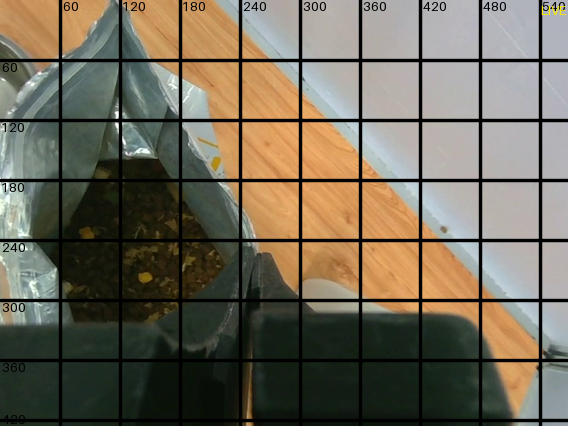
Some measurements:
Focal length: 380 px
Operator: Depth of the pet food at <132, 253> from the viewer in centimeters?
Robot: approximately 27.7 centimeters
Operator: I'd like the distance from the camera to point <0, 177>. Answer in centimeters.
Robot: approximately 13.7 centimeters
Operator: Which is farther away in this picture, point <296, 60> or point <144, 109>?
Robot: point <296, 60>
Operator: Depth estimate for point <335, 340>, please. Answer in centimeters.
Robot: approximately 3.3 centimeters
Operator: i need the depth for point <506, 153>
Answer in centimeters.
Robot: approximately 45.0 centimeters
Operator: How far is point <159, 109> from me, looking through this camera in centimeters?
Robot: approximately 18.7 centimeters
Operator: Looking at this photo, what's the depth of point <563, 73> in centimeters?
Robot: approximately 35.6 centimeters
